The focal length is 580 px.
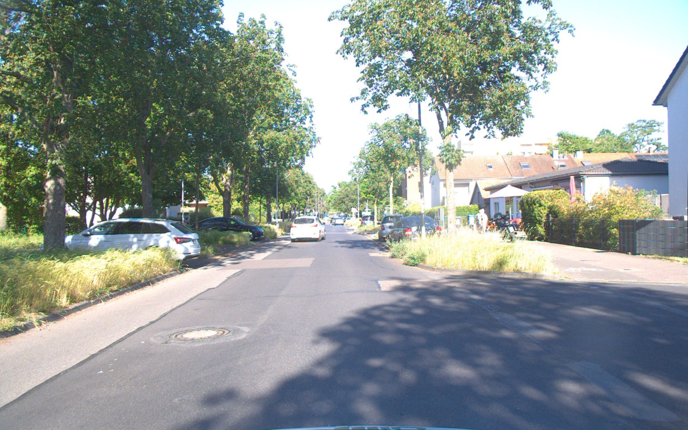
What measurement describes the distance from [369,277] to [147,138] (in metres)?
14.6

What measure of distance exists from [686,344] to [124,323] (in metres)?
7.35

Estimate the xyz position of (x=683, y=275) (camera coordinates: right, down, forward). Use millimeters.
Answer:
(7588, 1387, 13153)

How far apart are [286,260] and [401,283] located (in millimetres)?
7731

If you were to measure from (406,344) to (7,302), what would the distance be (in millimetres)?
6100

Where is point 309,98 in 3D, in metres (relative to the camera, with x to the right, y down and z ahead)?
(-2.73, -7.38, 39.59)

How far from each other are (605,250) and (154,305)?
50.7ft

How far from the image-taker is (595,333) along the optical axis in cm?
712

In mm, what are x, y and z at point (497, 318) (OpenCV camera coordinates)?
(2103, 1447, 8211)

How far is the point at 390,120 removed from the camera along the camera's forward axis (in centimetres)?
4097

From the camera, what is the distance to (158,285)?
13733 mm

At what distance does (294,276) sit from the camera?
14.6 m

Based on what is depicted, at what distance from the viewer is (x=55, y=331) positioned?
27.1ft

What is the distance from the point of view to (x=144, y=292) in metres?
12.3

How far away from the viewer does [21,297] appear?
9.08 meters

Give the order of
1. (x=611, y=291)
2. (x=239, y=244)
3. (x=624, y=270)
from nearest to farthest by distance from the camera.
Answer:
(x=611, y=291)
(x=624, y=270)
(x=239, y=244)

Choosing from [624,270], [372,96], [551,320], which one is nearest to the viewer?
[551,320]

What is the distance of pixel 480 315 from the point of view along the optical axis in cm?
852

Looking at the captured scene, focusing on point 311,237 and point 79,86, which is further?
point 311,237

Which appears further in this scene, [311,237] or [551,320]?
[311,237]

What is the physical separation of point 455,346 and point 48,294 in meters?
6.98

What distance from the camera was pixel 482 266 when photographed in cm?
1490

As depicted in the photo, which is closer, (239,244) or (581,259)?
(581,259)
